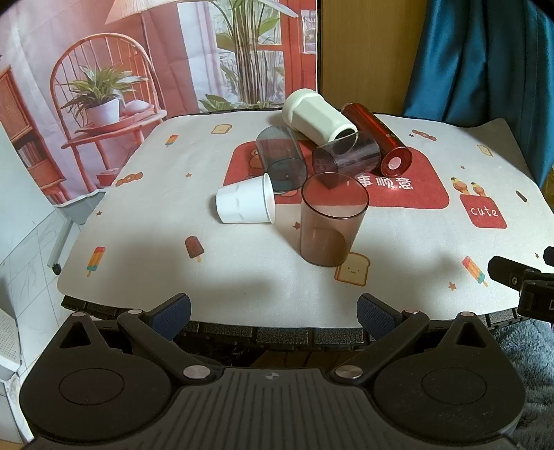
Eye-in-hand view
[request] What depth does the camera see the point at (181, 62) at? Give it in inches. Roughly is fine.
[reply] It's roughly 23 inches from the lens.
[request] Would you say the printed backdrop at (104, 86) lies more than 10 inches from where the camera is? (Y/N)
[reply] Y
[request] From this vantage point, how far off is the point at (463, 172)? Give it in inches. Roughly is fine.
[reply] 15 inches or so.
[request] Next: the small white cup at (245, 203) or the point at (425, 335), which is closer to the camera?
[reply] The point at (425, 335) is in front.
[request] Is it the case that the shiny red cup at (379, 140) is closer to the camera than the point at (437, 119)? (Y/N)
[reply] Y
